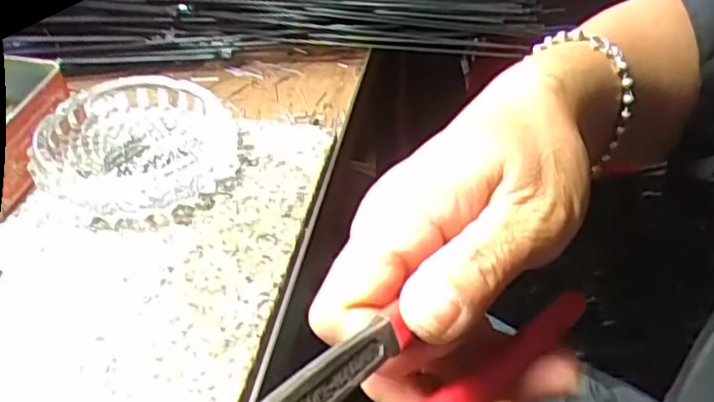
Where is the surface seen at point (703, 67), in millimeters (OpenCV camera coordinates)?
(155, -59, 292)

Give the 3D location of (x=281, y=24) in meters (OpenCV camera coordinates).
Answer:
(-0.066, -0.155, 0.575)

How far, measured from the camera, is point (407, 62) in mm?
579

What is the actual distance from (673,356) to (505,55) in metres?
0.286

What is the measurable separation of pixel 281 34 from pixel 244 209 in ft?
0.759

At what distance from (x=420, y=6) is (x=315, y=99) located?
0.425 feet

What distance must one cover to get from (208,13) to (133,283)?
0.301 m

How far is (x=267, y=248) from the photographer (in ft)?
1.248

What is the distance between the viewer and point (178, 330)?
0.337m

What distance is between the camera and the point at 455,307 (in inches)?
6.52

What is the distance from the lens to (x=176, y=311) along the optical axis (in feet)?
1.134

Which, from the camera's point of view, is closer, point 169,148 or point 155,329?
point 155,329

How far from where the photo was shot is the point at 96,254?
0.381m

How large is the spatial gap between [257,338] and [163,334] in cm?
4.8

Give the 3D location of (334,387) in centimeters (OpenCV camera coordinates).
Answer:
(-0.5, 4.2, 14.7)

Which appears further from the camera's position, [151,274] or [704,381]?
[151,274]

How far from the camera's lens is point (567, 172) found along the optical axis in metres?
0.197

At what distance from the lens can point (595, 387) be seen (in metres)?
0.452

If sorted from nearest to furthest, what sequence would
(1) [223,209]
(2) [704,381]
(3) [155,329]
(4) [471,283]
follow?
1. (4) [471,283]
2. (2) [704,381]
3. (3) [155,329]
4. (1) [223,209]

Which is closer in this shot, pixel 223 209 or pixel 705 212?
pixel 223 209

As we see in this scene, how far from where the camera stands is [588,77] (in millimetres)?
246

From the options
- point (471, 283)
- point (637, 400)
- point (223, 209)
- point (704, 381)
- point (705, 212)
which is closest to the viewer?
point (471, 283)

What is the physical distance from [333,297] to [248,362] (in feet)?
0.526
